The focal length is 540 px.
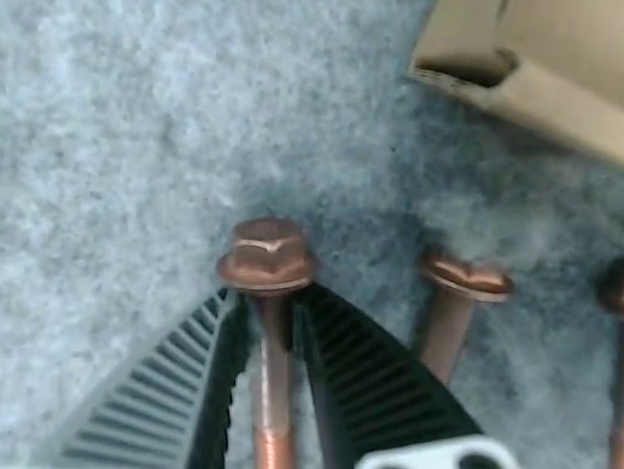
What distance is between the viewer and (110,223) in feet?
0.392

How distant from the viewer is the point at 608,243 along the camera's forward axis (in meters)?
0.128

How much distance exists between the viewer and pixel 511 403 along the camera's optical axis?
0.137 meters

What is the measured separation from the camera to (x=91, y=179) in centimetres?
11.7

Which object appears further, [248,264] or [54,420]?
[54,420]

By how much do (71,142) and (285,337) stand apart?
6.1 cm

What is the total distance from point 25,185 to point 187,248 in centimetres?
3.6

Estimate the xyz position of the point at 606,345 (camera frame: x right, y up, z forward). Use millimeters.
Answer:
(72, -27, 135)

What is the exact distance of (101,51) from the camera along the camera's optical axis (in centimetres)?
11.1

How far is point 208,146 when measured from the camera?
0.117 m

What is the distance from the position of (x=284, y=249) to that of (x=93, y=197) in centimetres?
4.4

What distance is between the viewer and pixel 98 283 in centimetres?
12.3

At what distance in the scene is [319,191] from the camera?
0.396 feet

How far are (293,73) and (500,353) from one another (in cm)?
8.2

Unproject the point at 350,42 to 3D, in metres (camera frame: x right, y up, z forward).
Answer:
(0.008, 0.040, 0.114)

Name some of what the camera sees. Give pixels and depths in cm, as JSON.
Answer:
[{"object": "held bolt", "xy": [264, 256], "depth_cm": 10.8}]

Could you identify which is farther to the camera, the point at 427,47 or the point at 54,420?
the point at 54,420
